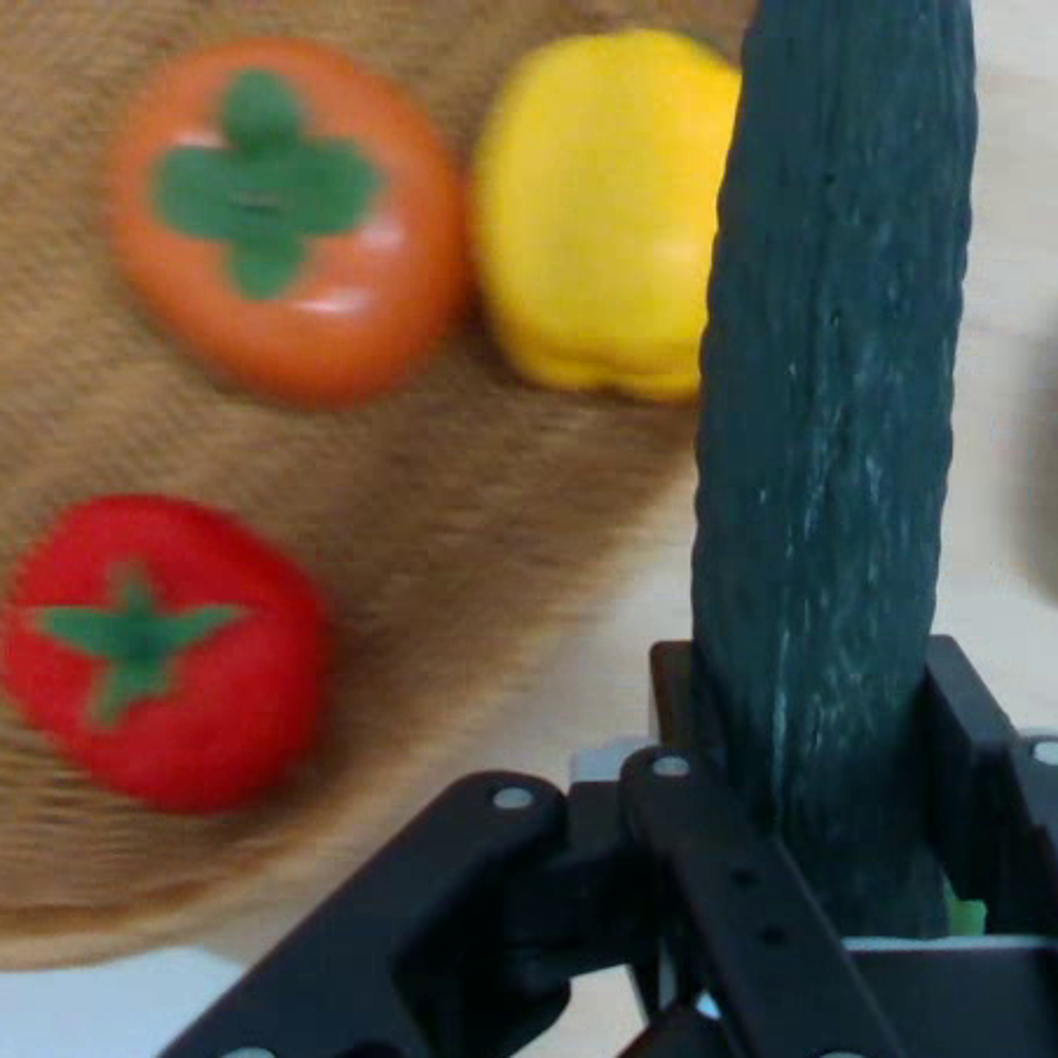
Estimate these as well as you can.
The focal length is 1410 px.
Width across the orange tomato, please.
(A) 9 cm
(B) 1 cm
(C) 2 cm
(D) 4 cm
(A) 9 cm

